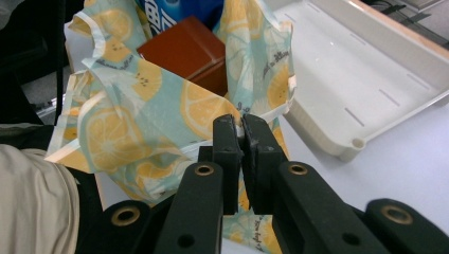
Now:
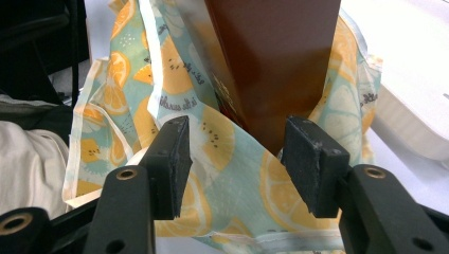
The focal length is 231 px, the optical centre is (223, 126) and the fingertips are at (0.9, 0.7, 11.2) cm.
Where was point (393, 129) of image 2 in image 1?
[310, 134]
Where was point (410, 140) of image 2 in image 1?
[320, 142]
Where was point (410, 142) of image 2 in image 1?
[320, 143]
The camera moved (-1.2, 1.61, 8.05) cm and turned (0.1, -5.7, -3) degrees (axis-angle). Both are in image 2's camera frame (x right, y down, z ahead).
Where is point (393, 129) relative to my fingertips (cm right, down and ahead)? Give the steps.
Match in image 1: (310, 134)
Lens distortion: small
With the camera's turn undone = (310, 134) rotated by (-0.1, 5.7, 3) degrees = (337, 140)
Shift in x = 337 - 393 = -56 px
Pixels from centre = 337 - 223 = 114 px
Depth = (focal length * move right - pixels from centre * move ahead) / shift = (231 * (-1.2) - 114 * 8.05) / (-56) = (-277.2 - 917.7) / (-56) = -1194.9 / (-56) = 21.3 cm
Right of the camera ≈ 15.8 cm
Down from the camera ≈ 0.3 cm
From the fingertips = (right, down, depth) - fingertips = (15.8, 0.3, 21.3) - (0.9, 0.7, 11.2) = (14.9, -0.4, 10.1) cm
If I closed now, would that point be between the fingertips? no
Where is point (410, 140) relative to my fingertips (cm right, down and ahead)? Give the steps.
Match in image 1: (320, 142)
Lens distortion: small
With the camera's turn undone = (320, 142) rotated by (-0.1, 5.7, 3) degrees = (347, 149)
Shift in x = 347 - 410 = -63 px
Pixels from centre = 347 - 223 = 124 px
Depth = (focal length * move right - pixels from centre * move ahead) / shift = (231 * (-1.2) - 124 * 8.05) / (-63) = (-277.2 - 998.2) / (-63) = -1275.4 / (-63) = 20.2 cm
Right of the camera ≈ 16.5 cm
Down from the camera ≈ 1.2 cm
From the fingertips = (right, down, depth) - fingertips = (16.5, 1.2, 20.2) - (0.9, 0.7, 11.2) = (15.6, 0.5, 9.0) cm
If I closed now, would that point be between the fingertips? no
